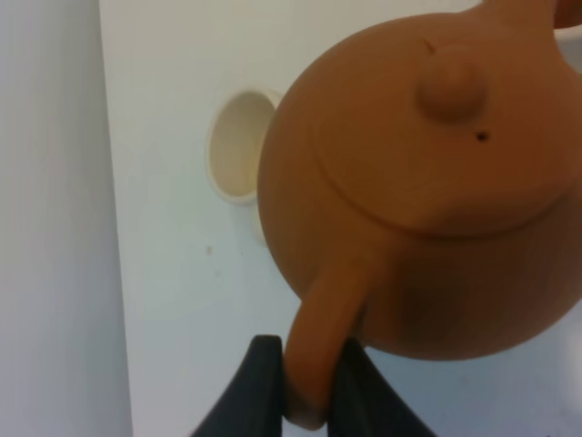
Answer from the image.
distance from camera to the cup seen at (238, 147)? [mm]
Answer:
274
What's the camera's distance to point (207, 70)? [mm]
Answer:
335
How far into the scene is point (194, 249), counting from the camera? [mm]
Answer:
334
Estimate how far from the lens point (169, 230) is. [mm]
Answer:
353
Which is the more faraway one, point (190, 185) or point (15, 55)?
Answer:
point (15, 55)
